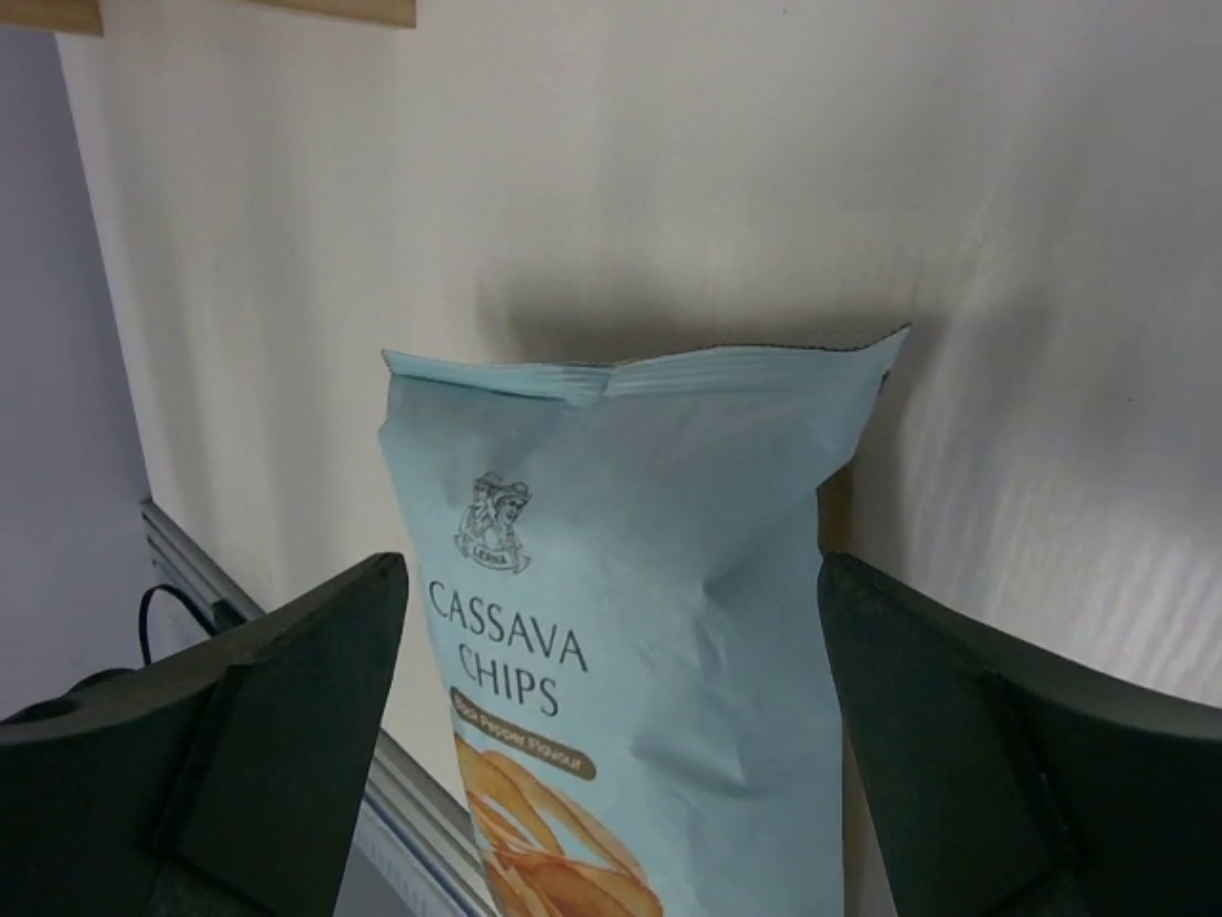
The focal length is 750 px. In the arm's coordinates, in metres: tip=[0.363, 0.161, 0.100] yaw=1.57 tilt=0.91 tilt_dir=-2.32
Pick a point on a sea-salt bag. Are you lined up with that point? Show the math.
Sea-salt bag: at (613, 526)
Going straight down, the gripper lands at: (686, 529)
Offset right in the image ≈ -0.018 m
Offset up in the image ≈ -0.003 m
Image right, in the arm's axes = (cos(yaw), sin(yaw)) = (cos(1.57), sin(1.57)) = (0.001, 1.000)
Image up, in the arm's axes = (-sin(yaw), cos(yaw)) = (-1.000, 0.001)
Move = offset right · image right + offset up · image up = -0.018 · (0.001, 1.000) + (-0.003) · (-1.000, 0.001) = (0.003, -0.018) m
Goal = tip + move = (0.363, 0.161) + (0.003, -0.018) = (0.366, 0.143) m
Length of the move = √(0.003² + (-0.018)²) = 0.018 m
Lined up (within 0.02 m)? 0.018 < 0.02, so yes
